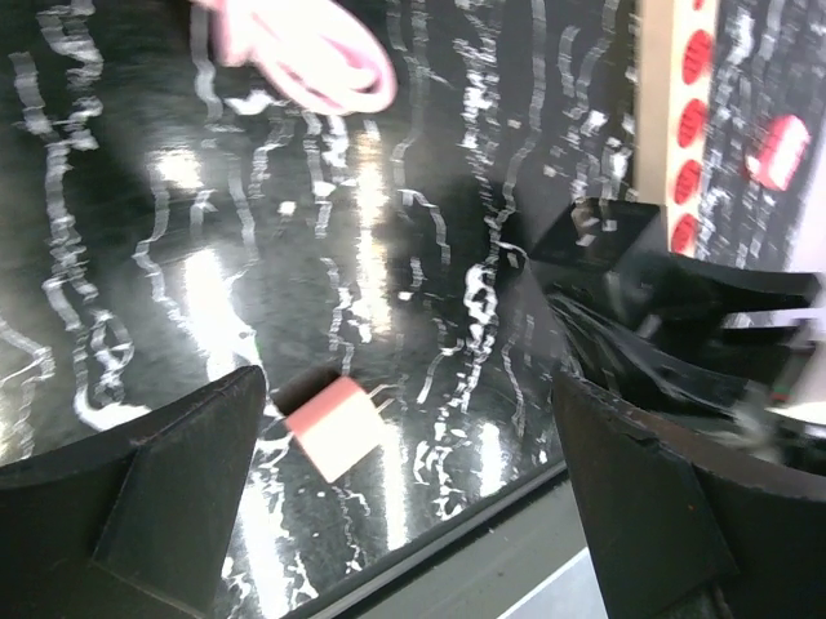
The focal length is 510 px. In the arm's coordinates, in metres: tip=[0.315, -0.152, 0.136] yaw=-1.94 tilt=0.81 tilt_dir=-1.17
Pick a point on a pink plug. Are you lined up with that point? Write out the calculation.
Pink plug: at (307, 45)
Where the gripper would land, going straight down: (255, 283)
Error right in the picture ≈ 0.013 m
Error up in the picture ≈ 0.099 m
Picture right, in the arm's axes = (cos(yaw), sin(yaw)) = (cos(-1.94), sin(-1.94)) = (-0.361, -0.933)
Picture up, in the arm's axes = (-sin(yaw), cos(yaw)) = (0.933, -0.361)
Move = error right × picture right + error up × picture up = 0.013 × (-0.361, -0.933) + 0.099 × (0.933, -0.361) = (0.088, -0.048) m
New position = tip + move = (0.315, -0.152) + (0.088, -0.048) = (0.403, -0.200) m
Length of the move = √(0.088² + (-0.048)²) = 0.100 m
Lined up (within 0.02 m)? 0.100 ≥ 0.02, so no
